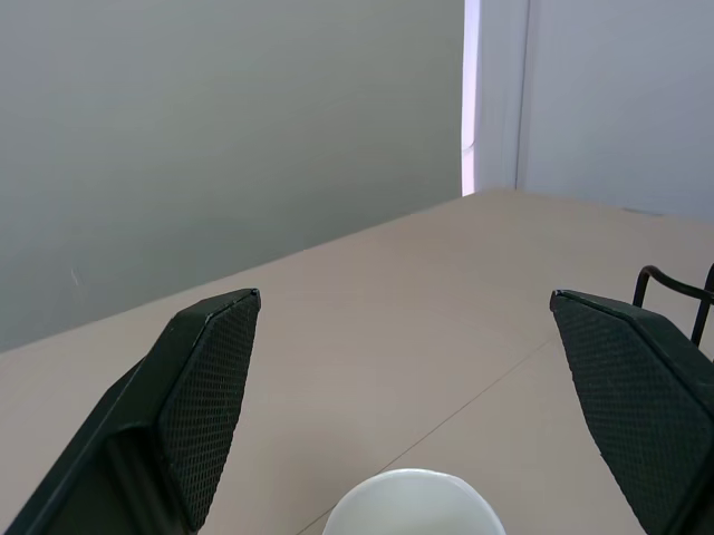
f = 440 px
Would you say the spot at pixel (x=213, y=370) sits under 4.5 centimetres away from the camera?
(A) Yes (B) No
(B)
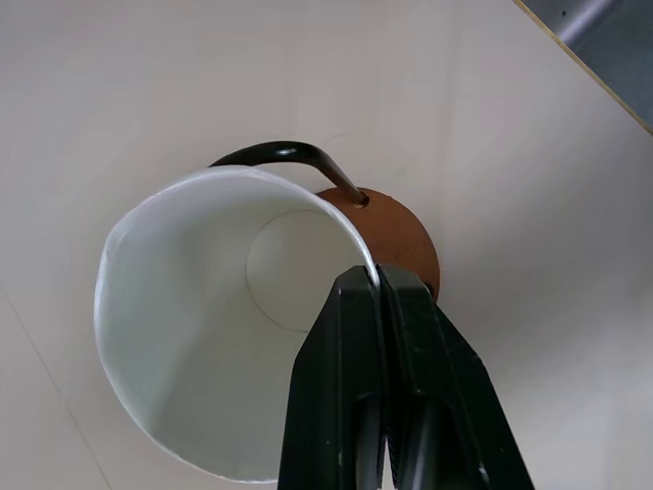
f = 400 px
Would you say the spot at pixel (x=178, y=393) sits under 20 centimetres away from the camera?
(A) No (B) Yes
(B)
